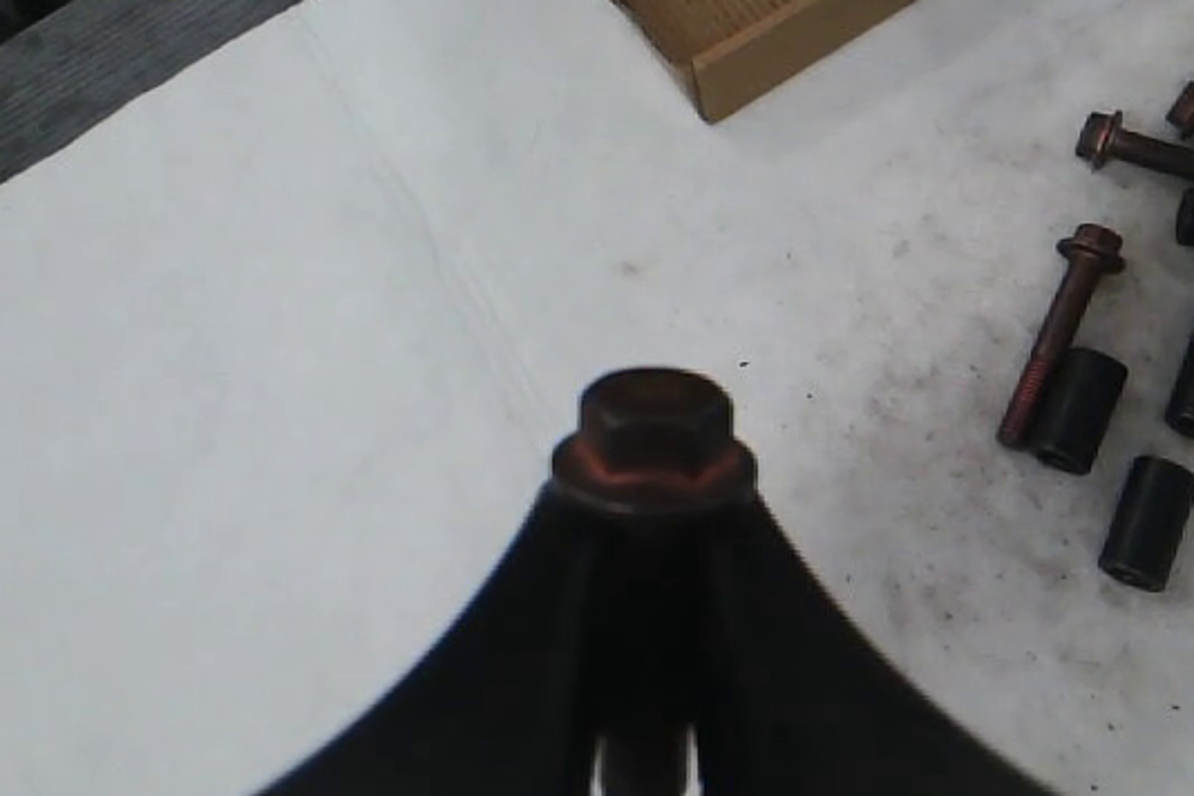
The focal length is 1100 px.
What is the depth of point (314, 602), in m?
0.362
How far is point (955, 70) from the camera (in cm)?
39.2
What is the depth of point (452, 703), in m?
0.074
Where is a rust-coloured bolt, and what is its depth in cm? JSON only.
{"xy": [1090, 253], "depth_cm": 34.0}
